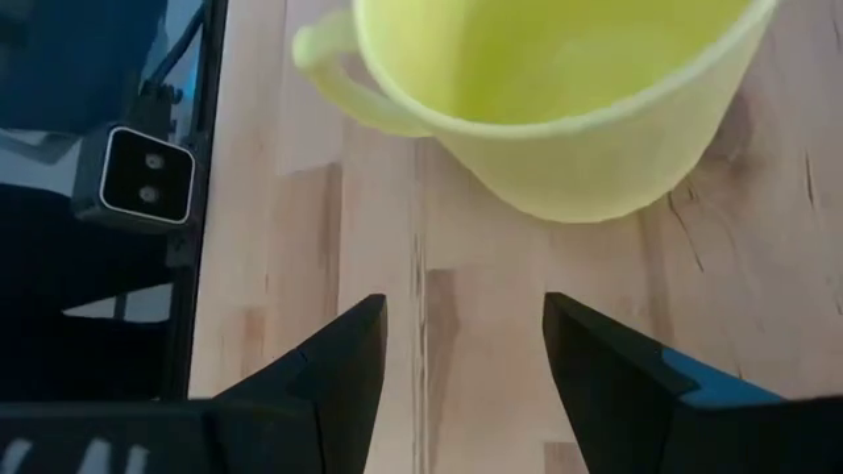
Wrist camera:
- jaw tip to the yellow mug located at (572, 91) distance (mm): 105
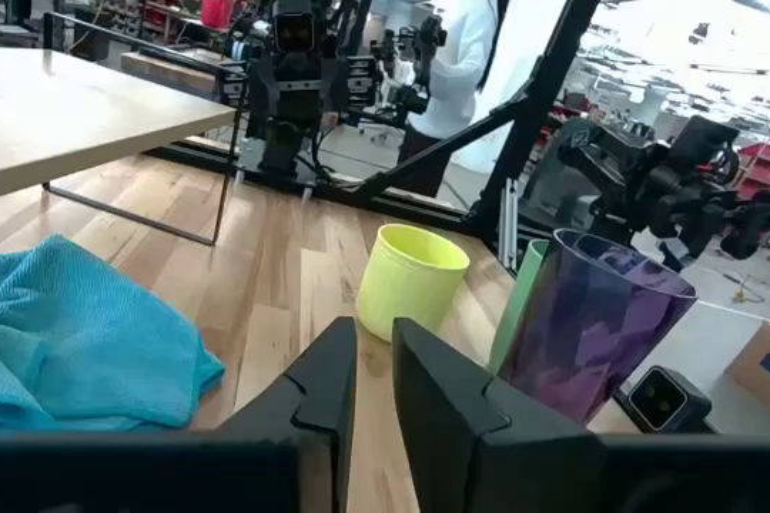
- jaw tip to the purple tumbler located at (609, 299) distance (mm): 230
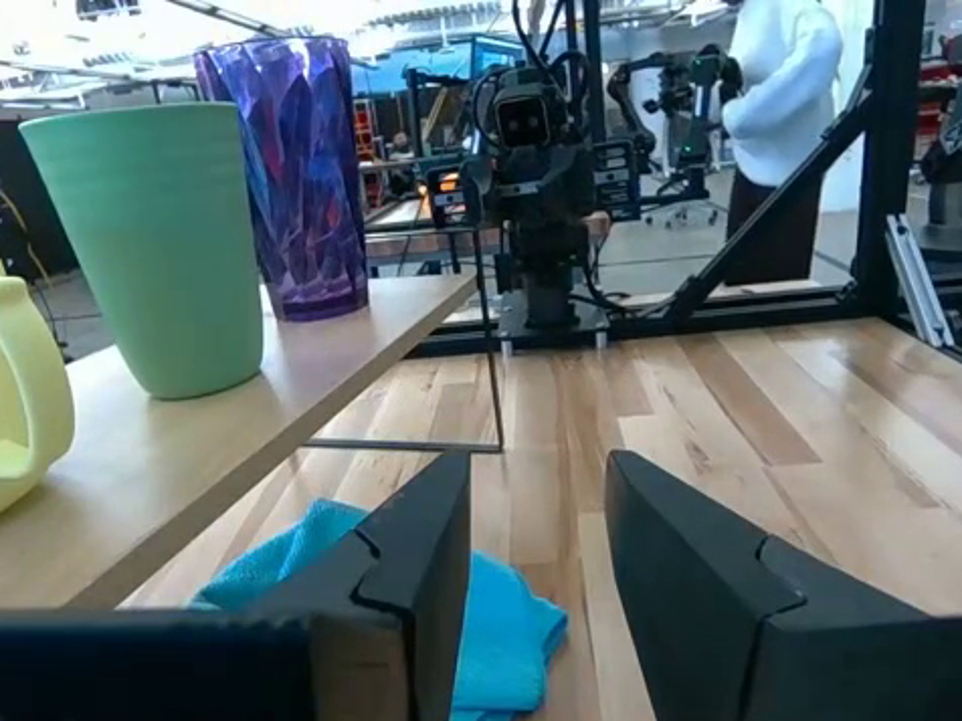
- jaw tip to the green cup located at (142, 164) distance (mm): 228
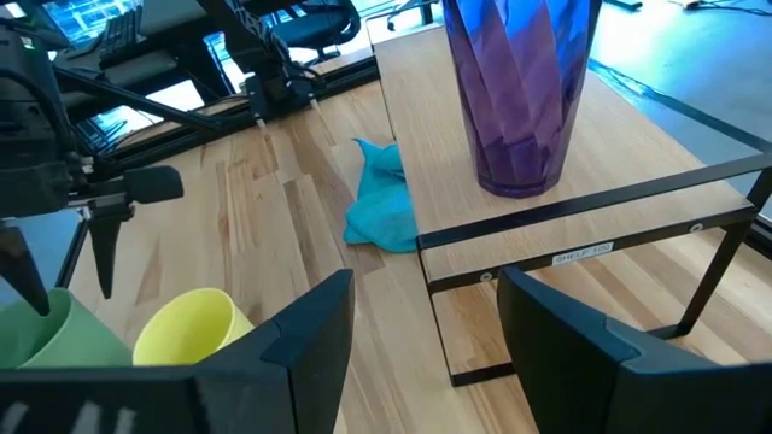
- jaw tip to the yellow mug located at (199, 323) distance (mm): 327
